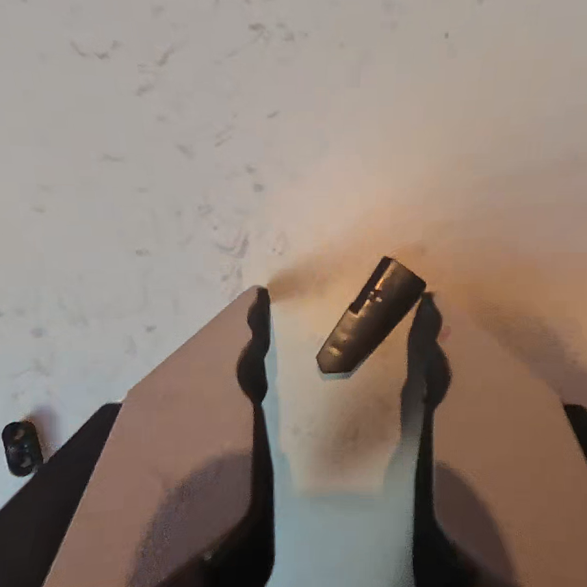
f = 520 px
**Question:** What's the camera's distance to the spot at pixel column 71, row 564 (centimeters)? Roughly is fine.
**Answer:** The z-distance from the camera to the spot at pixel column 71, row 564 is 7 centimeters.

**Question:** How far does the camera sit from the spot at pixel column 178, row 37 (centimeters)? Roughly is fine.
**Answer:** The distance from the camera to the spot at pixel column 178, row 37 comes out to 18 centimeters.

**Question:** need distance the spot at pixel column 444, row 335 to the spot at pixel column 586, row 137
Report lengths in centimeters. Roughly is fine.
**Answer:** A string stretched from the spot at pixel column 444, row 335 to the spot at pixel column 586, row 137 would measure 10 centimeters.

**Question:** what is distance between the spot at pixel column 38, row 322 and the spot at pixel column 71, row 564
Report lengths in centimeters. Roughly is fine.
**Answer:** Taking depth into account, the spot at pixel column 38, row 322 and the spot at pixel column 71, row 564 are 11 centimeters apart.

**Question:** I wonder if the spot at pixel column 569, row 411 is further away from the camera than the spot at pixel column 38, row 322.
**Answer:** Nope.

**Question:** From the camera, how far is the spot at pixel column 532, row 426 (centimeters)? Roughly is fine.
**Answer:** Judging by eye, the spot at pixel column 532, row 426 is 8 centimeters from the camera.

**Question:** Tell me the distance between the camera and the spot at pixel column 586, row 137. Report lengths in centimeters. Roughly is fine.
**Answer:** The estimated depth of the spot at pixel column 586, row 137 from the camera is 16 centimeters.

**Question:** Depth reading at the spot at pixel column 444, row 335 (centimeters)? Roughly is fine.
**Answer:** The spot at pixel column 444, row 335 has a depth from the camera of 11 centimeters.

